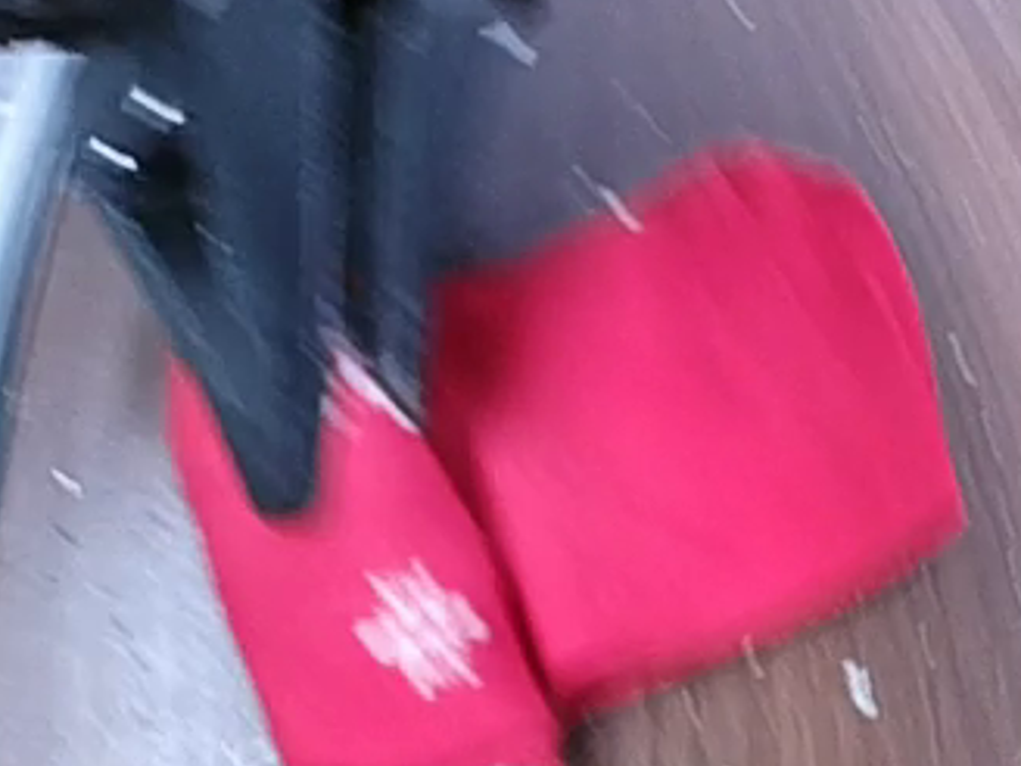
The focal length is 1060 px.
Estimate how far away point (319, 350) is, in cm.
14.5
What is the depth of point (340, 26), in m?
0.143
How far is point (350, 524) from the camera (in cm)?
14.9
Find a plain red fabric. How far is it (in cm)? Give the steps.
Location: (689, 440)
Endpoints: (608, 222), (795, 626)
Apparent span = √((795 - 608)² + (626 - 222)²) = 445 px
True span ≈ 8.0 cm
Distance from the camera = focal length · true span / apparent span = 1060 · 8.0 / 445 = 19.1 cm
